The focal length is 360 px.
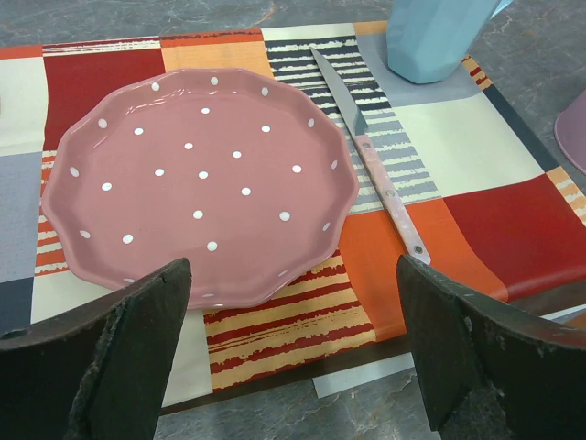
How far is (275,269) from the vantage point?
215 mm

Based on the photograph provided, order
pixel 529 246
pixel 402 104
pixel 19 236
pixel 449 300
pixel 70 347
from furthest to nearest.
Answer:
pixel 402 104 → pixel 529 246 → pixel 19 236 → pixel 449 300 → pixel 70 347

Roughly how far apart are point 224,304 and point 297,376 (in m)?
0.057

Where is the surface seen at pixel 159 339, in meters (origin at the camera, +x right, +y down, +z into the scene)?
(-0.045, 0.038, 0.116)

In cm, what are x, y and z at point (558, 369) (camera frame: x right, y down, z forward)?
(4.3, 2.5, 5.9)

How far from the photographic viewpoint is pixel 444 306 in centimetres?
10.4

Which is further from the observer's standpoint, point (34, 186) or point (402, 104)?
point (402, 104)

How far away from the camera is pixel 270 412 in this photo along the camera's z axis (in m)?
0.187

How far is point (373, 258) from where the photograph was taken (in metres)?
0.236

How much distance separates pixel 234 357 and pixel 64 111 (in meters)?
0.230

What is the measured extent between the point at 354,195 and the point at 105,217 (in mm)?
159

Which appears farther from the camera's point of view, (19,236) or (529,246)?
(529,246)

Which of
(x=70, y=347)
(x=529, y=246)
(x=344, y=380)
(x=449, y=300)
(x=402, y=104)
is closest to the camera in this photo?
(x=70, y=347)

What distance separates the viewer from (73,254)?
0.198m

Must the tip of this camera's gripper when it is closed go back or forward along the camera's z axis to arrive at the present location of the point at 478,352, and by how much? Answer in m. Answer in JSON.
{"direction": "back", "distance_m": 0.064}

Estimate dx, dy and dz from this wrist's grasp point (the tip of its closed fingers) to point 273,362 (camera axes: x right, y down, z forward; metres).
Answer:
(-0.012, 0.057, 0.042)

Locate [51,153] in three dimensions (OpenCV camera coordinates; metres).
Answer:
(-0.177, -0.048, 0.254)

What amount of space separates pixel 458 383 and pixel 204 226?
0.565 ft

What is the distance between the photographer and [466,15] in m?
0.269

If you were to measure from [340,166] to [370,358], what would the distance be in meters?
0.126

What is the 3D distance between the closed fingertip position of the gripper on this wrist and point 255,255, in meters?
0.075

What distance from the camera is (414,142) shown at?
296 millimetres

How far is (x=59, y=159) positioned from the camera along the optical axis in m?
0.229

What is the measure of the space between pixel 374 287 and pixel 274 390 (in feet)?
0.278

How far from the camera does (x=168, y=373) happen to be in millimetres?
124

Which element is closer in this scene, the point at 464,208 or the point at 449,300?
the point at 449,300

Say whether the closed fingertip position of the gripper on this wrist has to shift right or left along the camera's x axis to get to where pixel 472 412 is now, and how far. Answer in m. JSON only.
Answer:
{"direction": "right", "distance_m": 0.045}
